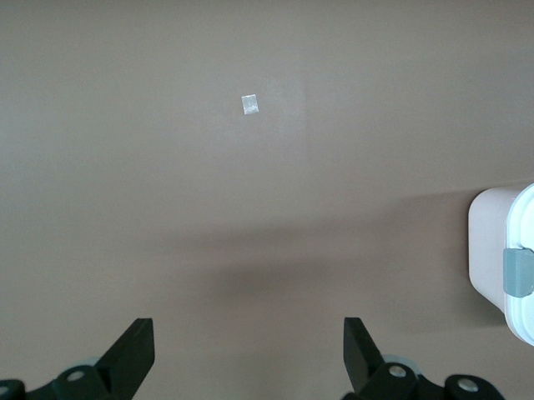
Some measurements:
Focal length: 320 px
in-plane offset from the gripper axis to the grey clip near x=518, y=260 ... 34 centimetres to the right / 4 centimetres down
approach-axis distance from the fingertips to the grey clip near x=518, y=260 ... 26 centimetres
